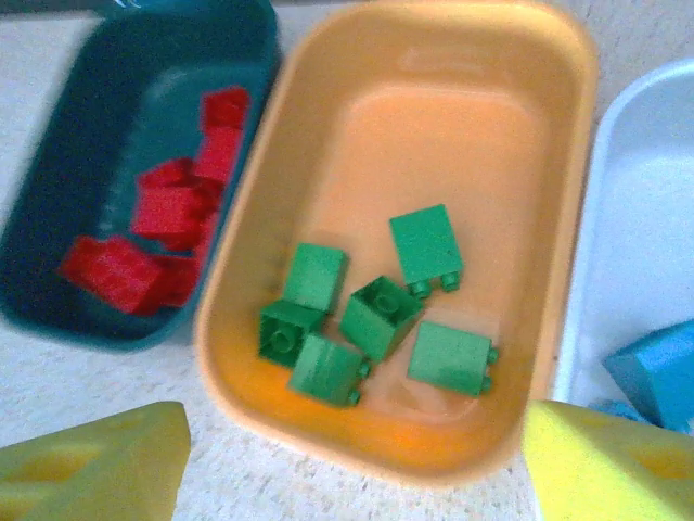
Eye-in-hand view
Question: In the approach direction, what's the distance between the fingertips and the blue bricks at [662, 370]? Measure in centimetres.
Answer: 6.8 cm.

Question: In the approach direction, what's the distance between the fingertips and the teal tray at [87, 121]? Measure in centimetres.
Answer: 25.3 cm.

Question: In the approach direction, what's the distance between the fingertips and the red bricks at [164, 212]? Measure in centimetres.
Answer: 18.8 cm.

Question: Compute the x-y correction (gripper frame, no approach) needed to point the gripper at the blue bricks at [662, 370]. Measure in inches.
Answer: 5.0 in right / 1.7 in down.

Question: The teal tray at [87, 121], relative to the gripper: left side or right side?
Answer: Left.

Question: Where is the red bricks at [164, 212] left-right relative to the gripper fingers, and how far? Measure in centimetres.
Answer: 12.0 cm left.

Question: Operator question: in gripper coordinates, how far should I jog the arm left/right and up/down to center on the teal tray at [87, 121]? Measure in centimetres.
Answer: 19.4 cm left / 3.1 cm up.

